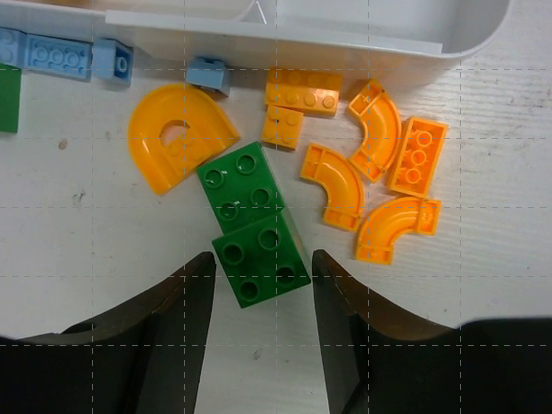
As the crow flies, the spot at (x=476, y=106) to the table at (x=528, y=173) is 1.5 inches.
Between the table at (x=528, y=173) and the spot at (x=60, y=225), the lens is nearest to the table at (x=528, y=173).
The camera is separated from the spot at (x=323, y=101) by 6.0 inches.
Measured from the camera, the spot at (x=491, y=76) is 6.1 inches away.
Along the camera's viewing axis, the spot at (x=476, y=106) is 6.2 inches out.
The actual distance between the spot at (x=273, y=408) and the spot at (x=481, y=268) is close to 4.9 inches.
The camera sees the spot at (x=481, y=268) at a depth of 6.5 inches.
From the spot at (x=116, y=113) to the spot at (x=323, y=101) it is 3.9 inches.
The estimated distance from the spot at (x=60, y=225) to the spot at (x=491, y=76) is 8.5 inches.
